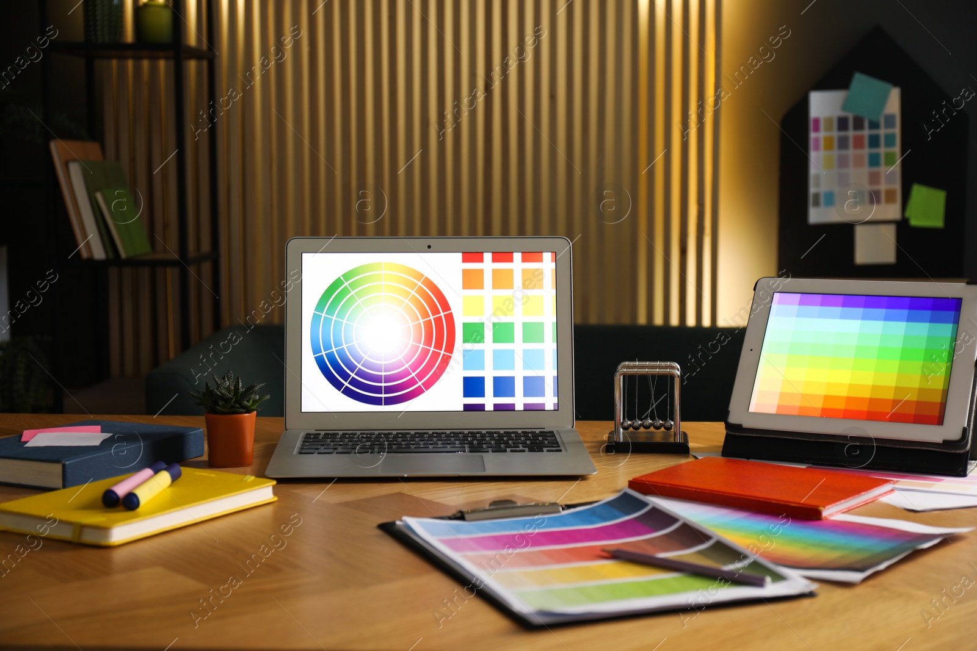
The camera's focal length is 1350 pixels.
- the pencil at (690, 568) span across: 0.008 m
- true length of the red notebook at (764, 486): 0.243 m
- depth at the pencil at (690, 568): 1.053 m
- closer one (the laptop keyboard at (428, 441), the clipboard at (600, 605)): the clipboard
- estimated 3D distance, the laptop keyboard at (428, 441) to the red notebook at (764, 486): 0.383 m
